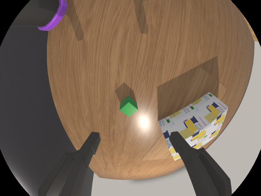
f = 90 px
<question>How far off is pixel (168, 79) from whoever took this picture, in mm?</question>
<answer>174 mm</answer>
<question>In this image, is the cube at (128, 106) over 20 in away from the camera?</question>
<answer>no</answer>
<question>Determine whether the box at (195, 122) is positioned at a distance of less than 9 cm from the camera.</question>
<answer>no</answer>
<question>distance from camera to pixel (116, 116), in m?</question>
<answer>0.217 m</answer>
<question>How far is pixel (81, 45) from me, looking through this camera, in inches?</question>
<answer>5.1 in</answer>
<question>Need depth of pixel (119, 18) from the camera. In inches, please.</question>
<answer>4.4 in</answer>
